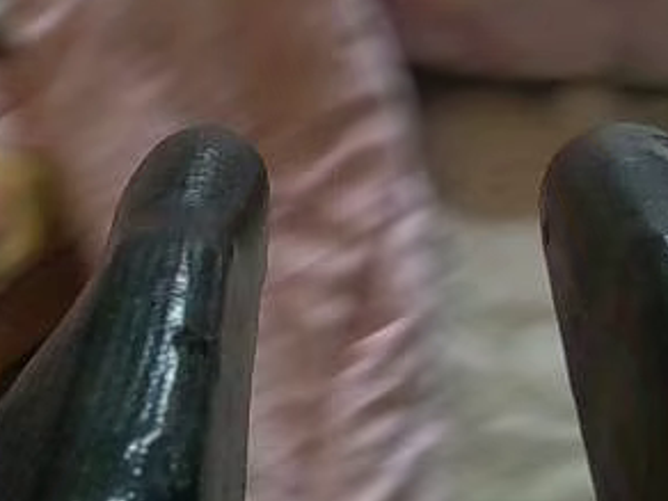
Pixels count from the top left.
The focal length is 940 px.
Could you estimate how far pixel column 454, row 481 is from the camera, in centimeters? About 29.8 centimeters.
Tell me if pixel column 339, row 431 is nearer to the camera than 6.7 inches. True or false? False.
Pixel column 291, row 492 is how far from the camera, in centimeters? I'd estimate 25.8 centimeters.
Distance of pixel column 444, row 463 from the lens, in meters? Roughly 0.297 meters.
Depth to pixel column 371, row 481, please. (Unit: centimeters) Close to 26.8 centimeters.
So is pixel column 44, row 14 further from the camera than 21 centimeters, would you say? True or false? True.
